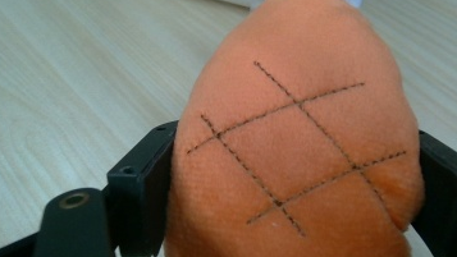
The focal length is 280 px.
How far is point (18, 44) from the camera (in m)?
0.19
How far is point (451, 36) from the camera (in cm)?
19.0
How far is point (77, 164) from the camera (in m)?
0.16
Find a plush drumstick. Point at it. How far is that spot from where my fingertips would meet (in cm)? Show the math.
Where the fingertips would meet: pixel (278, 132), depth ≈ 11.2 cm
Plush drumstick: pixel (296, 196), depth ≈ 6.3 cm
Forward = object depth − fingertip depth = 6.3 − 11.2 = -4.9 cm
Right of the fingertips ≈ 0.0 cm
Down from the fingertips ≈ 1.2 cm
Straight-line distance = √(forward² + right² + down²) = √((-4.9)² + 0.0² + 1.2²) = 5.0 cm
